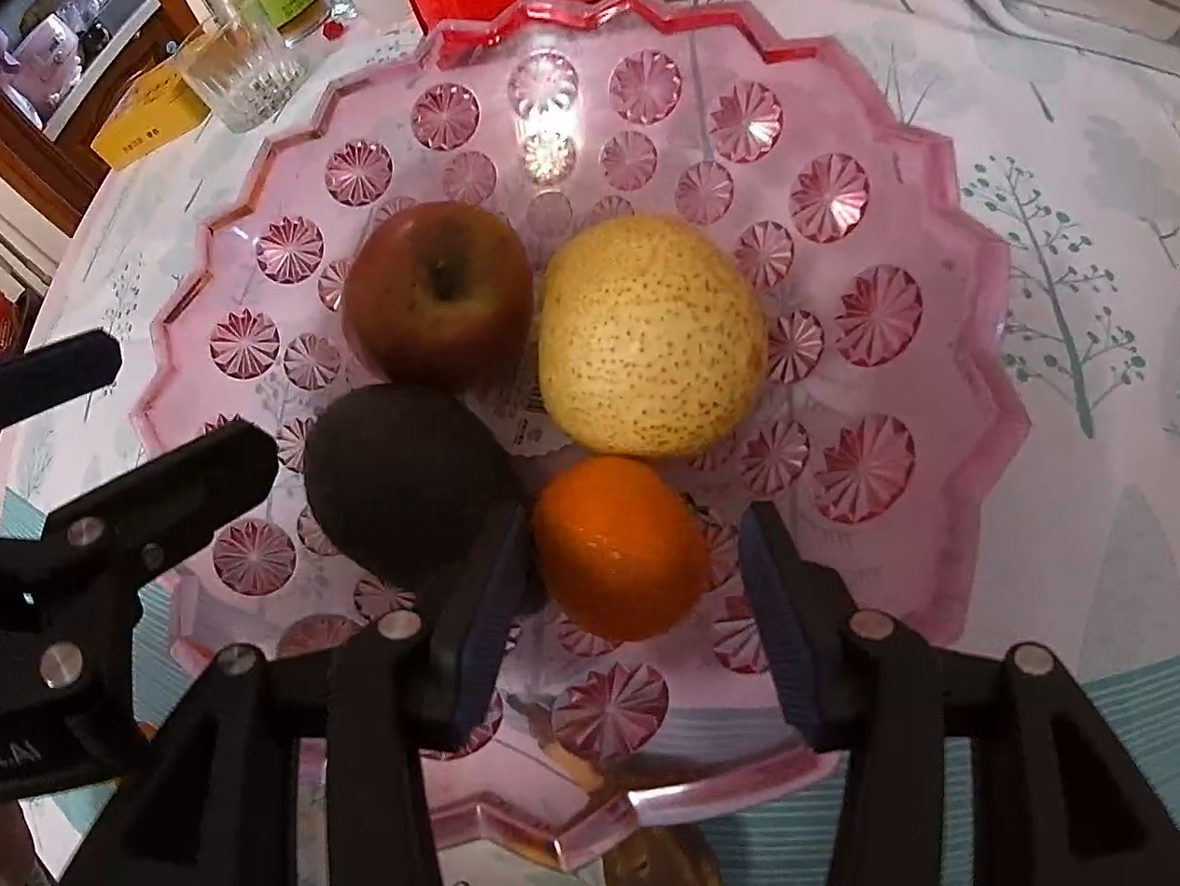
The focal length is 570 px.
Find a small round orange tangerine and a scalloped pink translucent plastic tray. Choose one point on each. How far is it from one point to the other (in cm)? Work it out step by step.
Small round orange tangerine: at (620, 545), depth ~ 11.0 cm
Scalloped pink translucent plastic tray: at (985, 395), depth ~ 10.9 cm
Offset across the image ~ 8.5 cm
Depth offset = 11.0 - 10.9 = 0.1 cm
Straight-line distance = sqrt(offset across the image**2 + depth offset**2) = sqrt(8.5**2 + 0.1**2) = 8.5 cm
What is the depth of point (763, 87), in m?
0.175
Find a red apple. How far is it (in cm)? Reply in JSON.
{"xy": [437, 291], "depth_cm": 16.1}
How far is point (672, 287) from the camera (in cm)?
12.9
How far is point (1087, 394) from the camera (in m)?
0.163
